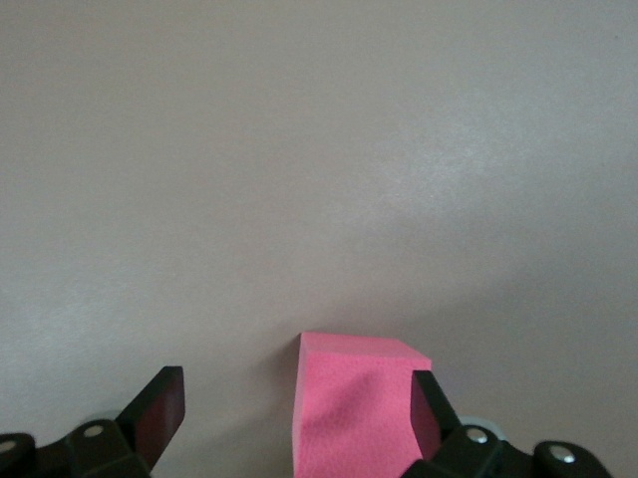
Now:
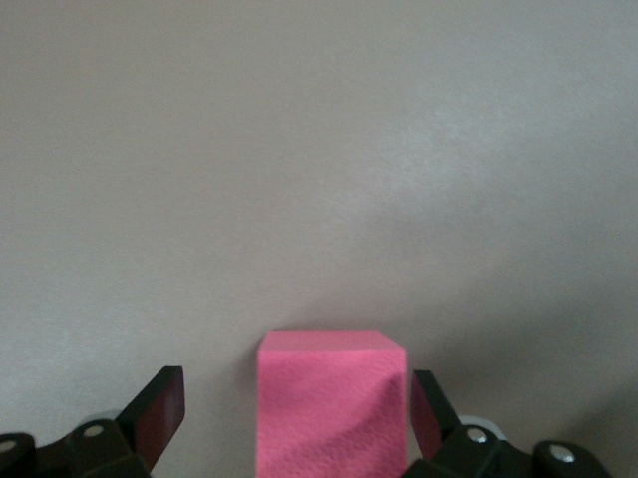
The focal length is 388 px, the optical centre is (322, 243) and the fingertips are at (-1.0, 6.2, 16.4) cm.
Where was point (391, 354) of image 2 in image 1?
[419, 361]
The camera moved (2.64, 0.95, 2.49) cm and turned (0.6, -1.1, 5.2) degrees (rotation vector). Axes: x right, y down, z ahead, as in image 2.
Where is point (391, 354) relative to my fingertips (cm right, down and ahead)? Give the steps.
Match in image 1: (419, 361)
Lens distortion: small
Without the rotation = (419, 361) rotated by (-0.6, 1.1, -5.2) degrees = (438, 356)
Shift in x = 438 - 391 = 47 px
Pixels from centre = 438 - 322 = 116 px
Depth = (focal length * move right - pixels from centre * move ahead) / shift = (388 * 2.64 - 116 * 2.49) / 47 = (1024.32 - 288.84) / 47 = 735.48 / 47 = 15.6 cm
Right of the camera = (x - centre x) * depth / focal length = (391 - 322) * 15.6 / 388 = 2.8 cm
Down from the camera = (y - centre y) * depth / focal length = (354 - 243) * 15.6 / 388 = 4.5 cm
Offset = (right, down, depth) - fingertips = (2.8, 4.5, 15.6) - (-1.0, 6.2, 16.4) = (3.8, -1.7, -0.8) cm
If I closed now, would that point be between the fingertips? maybe
